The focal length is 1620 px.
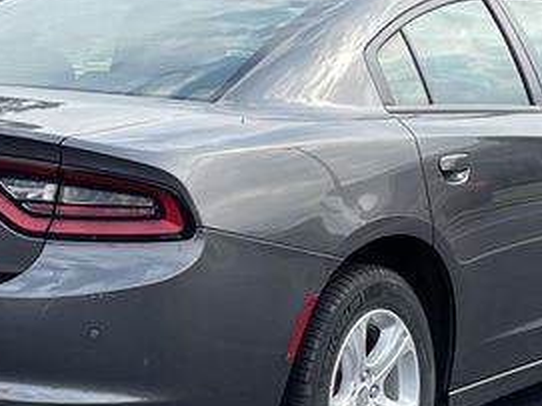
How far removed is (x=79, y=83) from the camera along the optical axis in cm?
455

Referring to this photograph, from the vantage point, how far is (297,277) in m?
4.02

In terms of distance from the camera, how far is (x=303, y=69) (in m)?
4.46

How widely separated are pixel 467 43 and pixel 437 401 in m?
1.14

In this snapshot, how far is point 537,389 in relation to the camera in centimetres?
608

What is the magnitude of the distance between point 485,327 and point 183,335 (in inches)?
52.1

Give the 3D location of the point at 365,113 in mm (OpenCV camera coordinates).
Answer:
(260, -249, 4497)

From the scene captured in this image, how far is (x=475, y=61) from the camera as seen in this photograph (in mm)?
5097

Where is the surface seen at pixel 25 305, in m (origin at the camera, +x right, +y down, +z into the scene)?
(-0.57, 0.23, 3.72)

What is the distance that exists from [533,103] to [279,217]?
1493 mm

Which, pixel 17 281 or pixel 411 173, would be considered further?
pixel 411 173

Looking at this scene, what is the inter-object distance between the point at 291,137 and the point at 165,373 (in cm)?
75

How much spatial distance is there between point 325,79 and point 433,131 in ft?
1.20

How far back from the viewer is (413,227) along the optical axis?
4.41m

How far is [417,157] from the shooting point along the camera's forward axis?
4.49 m

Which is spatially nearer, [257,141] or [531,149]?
[257,141]

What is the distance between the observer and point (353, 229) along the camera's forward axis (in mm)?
4187

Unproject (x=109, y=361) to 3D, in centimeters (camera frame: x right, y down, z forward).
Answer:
(-37, 36, 373)

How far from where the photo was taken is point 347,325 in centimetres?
421

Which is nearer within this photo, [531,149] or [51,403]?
[51,403]

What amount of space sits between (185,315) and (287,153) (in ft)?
1.86
